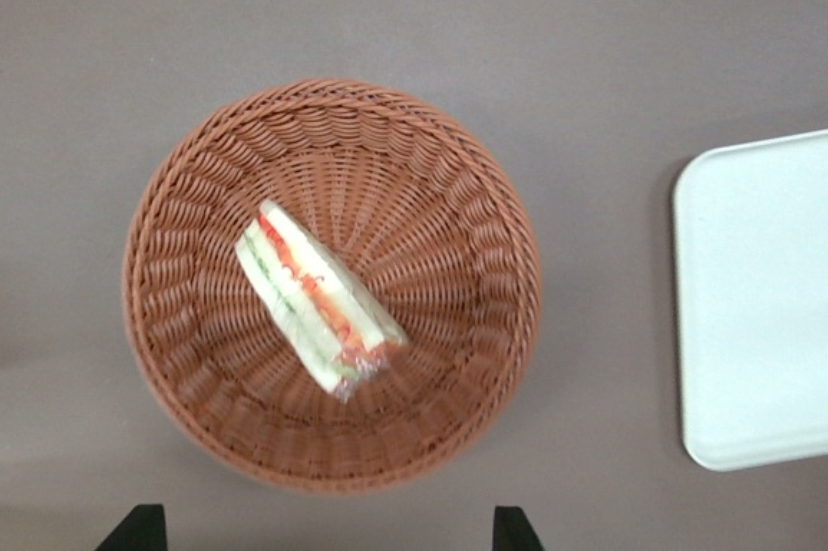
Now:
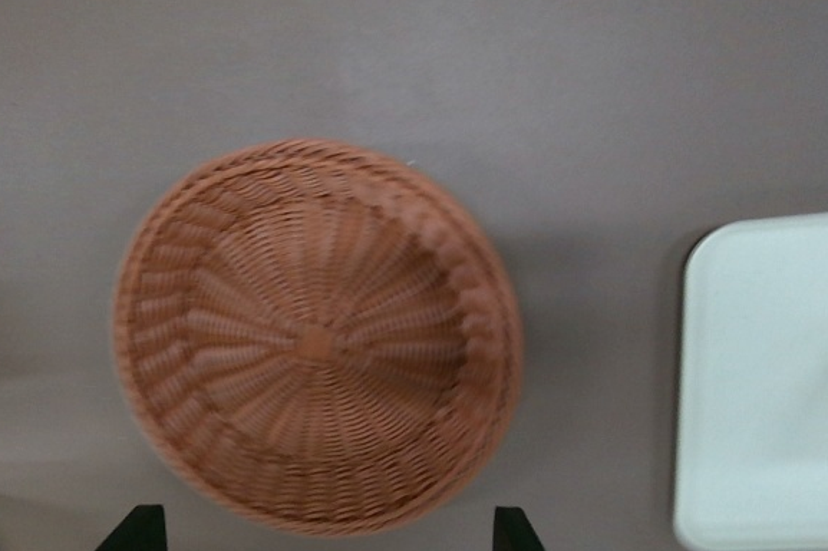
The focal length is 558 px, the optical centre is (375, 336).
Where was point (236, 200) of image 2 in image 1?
[246, 151]
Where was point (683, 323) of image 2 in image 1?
[675, 249]
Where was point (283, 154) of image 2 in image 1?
[298, 96]
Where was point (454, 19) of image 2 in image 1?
out of view
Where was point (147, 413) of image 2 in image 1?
[160, 381]
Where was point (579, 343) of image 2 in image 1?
[582, 277]
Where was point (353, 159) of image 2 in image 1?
[369, 97]
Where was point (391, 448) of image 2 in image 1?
[412, 398]
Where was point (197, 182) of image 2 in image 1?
[210, 130]
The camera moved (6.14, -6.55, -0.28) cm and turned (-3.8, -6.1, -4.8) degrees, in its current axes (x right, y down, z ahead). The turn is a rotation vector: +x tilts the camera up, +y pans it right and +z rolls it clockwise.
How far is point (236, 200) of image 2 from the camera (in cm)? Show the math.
In image 1: (246, 151)
Lens distortion: small
Corrected for the turn = (246, 151) rotated by (3.8, 6.1, 4.8) degrees = (322, 105)
Parallax in y = 105 - 200 = -95 px
Pixels from centre = 105 - 336 = -231 px
Depth = (focal length * move down - pixels from centre * move ahead) / parallax = (558 * (-6.55) - (-231) * (-0.28)) / (-95) = (-3654.9 - 64.68) / (-95) = -3719.58 / (-95) = 39.2 cm
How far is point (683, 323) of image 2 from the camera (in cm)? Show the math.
In image 1: (675, 249)
Lens distortion: small
Corrected for the turn = (675, 249) rotated by (3.8, 6.1, 4.8) degrees = (769, 234)
Parallax in y = 234 - 323 = -89 px
Pixels from centre = 234 - 336 = -102 px
Depth = (focal length * move down - pixels from centre * move ahead) / parallax = (558 * (-6.55) - (-102) * (-0.28)) / (-89) = (-3654.9 - 28.56) / (-89) = -3683.46 / (-89) = 41.4 cm
